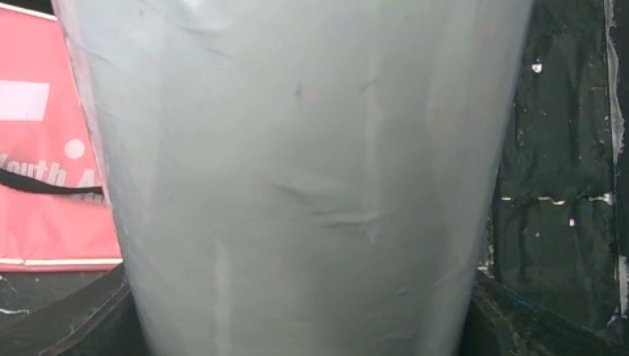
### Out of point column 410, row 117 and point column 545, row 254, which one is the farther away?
point column 545, row 254

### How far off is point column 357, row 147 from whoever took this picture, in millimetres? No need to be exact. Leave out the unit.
65

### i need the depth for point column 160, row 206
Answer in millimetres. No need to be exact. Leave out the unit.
73

